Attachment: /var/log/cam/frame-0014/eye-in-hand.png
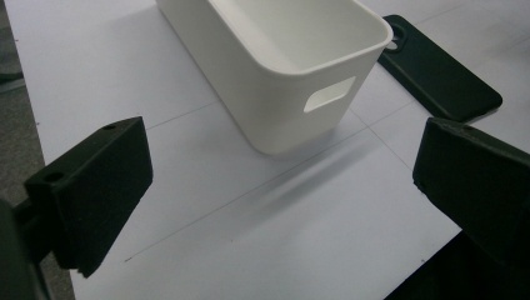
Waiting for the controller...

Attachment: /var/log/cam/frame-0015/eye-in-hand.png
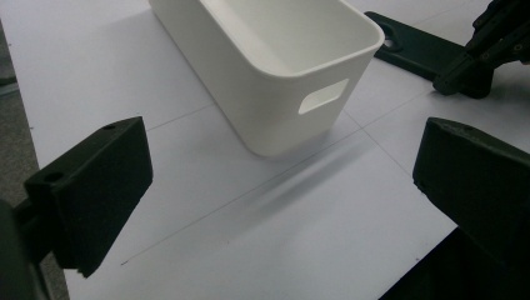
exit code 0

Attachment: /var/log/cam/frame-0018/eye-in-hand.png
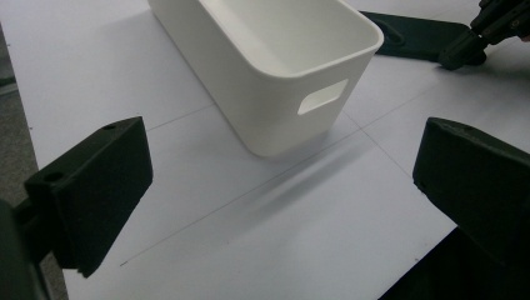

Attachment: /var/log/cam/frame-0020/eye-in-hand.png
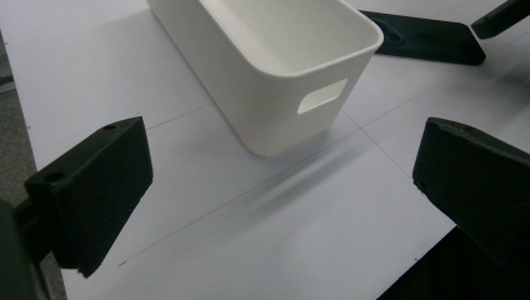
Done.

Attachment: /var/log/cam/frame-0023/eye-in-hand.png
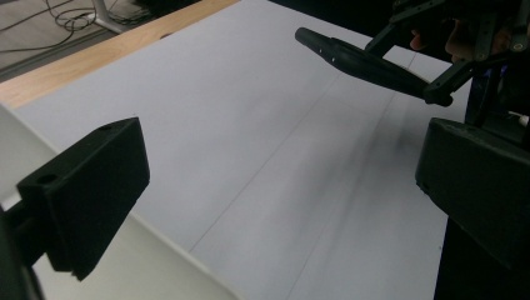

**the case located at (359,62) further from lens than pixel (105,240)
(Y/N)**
Y

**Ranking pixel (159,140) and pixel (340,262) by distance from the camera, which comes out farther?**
pixel (159,140)

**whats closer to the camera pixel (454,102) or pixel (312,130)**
pixel (312,130)

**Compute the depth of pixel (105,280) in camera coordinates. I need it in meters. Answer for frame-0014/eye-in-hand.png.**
roughly 0.164m

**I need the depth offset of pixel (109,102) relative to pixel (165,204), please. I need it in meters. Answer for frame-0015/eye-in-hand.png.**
roughly 0.048m

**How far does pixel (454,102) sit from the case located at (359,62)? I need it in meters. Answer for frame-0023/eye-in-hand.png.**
roughly 0.352m

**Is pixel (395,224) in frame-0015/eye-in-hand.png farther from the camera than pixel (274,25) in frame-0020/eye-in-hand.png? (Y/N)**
N

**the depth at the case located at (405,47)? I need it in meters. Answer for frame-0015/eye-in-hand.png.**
roughly 0.313m

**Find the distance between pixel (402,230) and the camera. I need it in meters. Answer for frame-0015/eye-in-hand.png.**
roughly 0.201m

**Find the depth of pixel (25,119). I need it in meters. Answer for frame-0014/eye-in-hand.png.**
roughly 1.013m

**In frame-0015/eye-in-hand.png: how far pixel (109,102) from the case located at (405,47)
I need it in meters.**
roughly 0.321m

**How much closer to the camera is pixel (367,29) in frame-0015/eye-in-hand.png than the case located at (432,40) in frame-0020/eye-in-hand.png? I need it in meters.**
0.148m

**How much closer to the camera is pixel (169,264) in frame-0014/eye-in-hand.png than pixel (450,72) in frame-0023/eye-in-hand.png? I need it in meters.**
0.054m

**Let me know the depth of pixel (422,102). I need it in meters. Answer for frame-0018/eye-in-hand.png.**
roughly 0.281m

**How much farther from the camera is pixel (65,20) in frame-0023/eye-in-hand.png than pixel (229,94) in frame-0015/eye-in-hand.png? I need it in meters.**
1.591m

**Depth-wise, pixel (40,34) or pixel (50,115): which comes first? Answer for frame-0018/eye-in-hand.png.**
pixel (50,115)

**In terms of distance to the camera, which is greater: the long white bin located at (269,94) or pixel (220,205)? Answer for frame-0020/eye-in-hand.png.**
pixel (220,205)

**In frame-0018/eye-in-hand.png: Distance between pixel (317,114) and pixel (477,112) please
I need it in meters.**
roughly 0.198m

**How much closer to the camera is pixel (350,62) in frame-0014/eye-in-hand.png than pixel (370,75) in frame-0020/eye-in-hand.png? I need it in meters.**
0.143m

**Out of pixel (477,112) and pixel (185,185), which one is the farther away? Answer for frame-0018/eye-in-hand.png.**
pixel (477,112)

